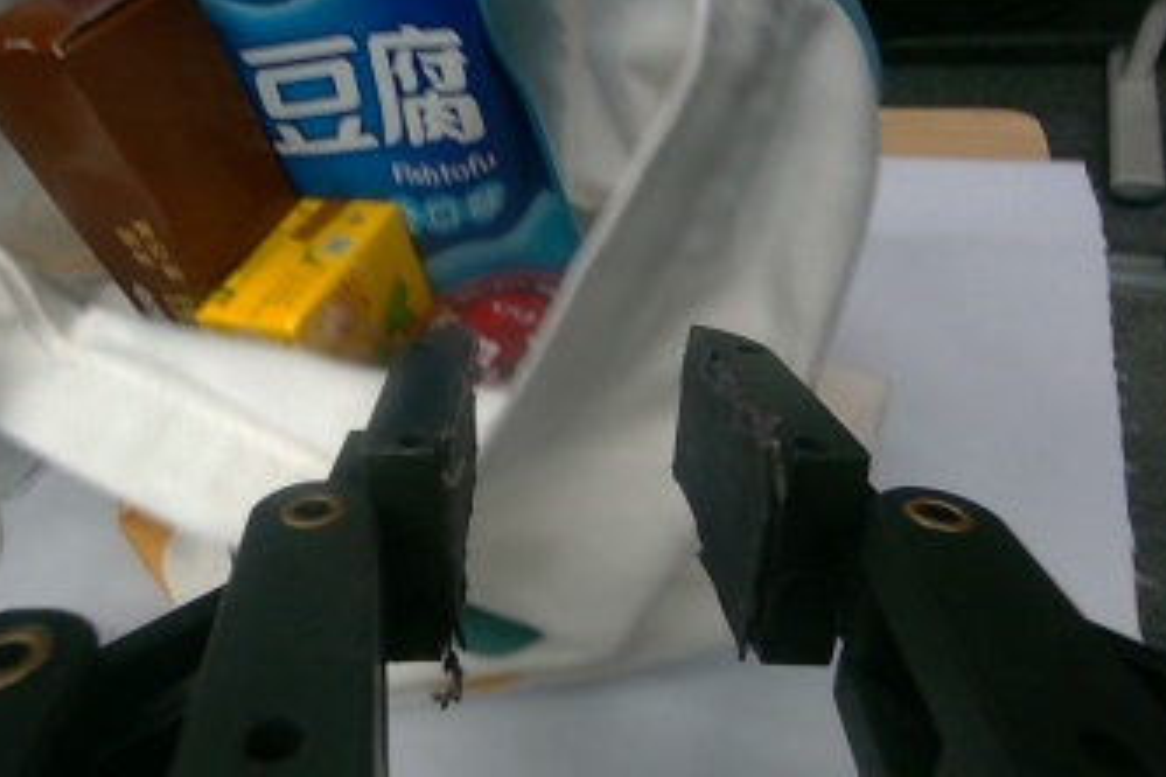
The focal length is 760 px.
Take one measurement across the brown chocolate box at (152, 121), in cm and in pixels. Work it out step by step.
Physical size: about 6.9 cm
Edges: (54, 195), (230, 63)
Size in the image = sqrt((230 - 54)^2 + (195 - 63)^2) = 220 px
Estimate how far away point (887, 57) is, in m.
1.689
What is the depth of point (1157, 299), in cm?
108.4
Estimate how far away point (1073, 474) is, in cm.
25.2
